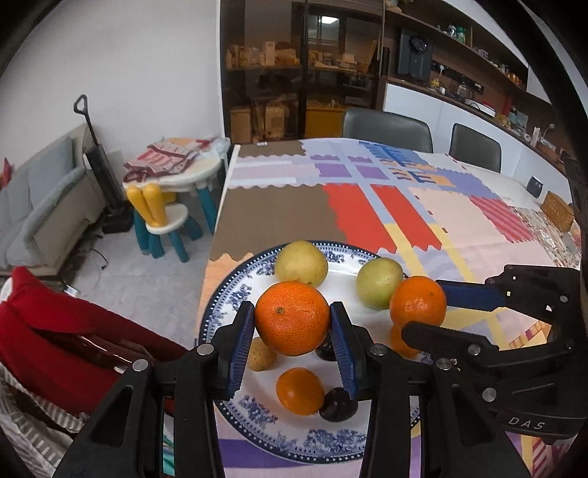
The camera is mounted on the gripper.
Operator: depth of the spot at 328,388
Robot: Maybe 15.1 centimetres.
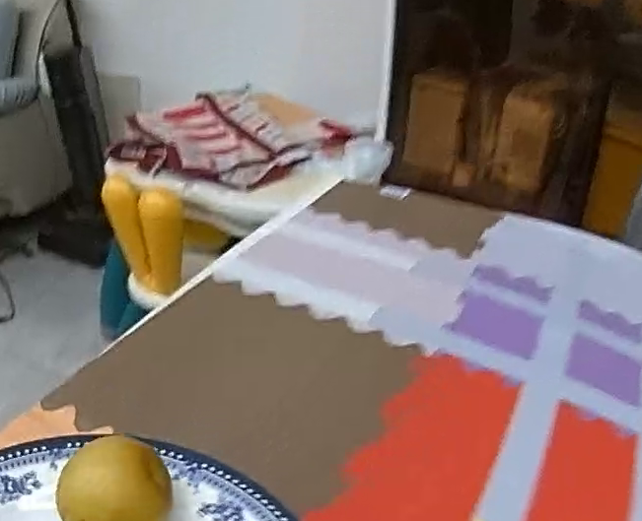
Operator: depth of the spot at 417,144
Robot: Maybe 133.0 centimetres.
